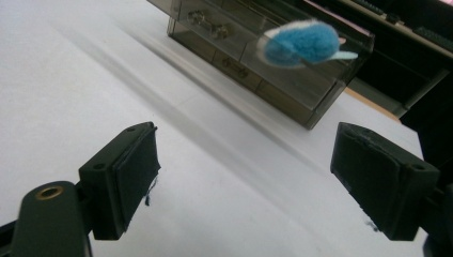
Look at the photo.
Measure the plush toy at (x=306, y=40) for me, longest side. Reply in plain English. In the real world, the longest dimension of the plush toy at (x=306, y=40) is about 6.2 cm.
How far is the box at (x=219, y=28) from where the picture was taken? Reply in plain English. The box at (x=219, y=28) appears at a camera distance of 18.4 cm.
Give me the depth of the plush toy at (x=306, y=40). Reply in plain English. Relative to the camera, the plush toy at (x=306, y=40) sits at a depth of 17.0 cm.
